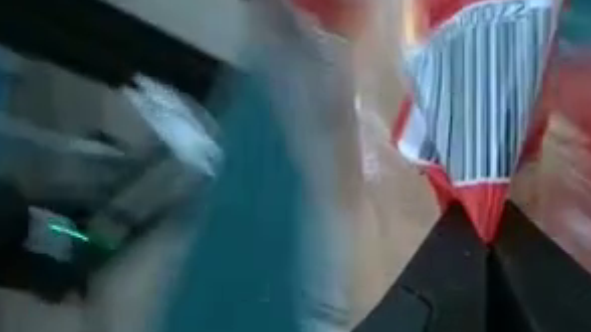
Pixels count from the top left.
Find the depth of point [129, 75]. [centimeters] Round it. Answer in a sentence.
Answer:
Point [129, 75] appears at a camera distance of 37 centimeters.
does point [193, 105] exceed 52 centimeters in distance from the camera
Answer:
nope
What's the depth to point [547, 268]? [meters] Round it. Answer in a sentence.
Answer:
From the lens, point [547, 268] is about 0.08 meters away.
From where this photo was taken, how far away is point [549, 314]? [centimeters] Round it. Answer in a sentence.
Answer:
Measured from the camera, point [549, 314] is 7 centimeters away.
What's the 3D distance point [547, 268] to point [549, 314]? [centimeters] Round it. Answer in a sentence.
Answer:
The vector from point [547, 268] to point [549, 314] has a length of 1 centimeter.
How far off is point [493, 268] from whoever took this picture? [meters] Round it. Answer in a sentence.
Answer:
Seen from the camera, point [493, 268] lies at a depth of 0.08 meters.
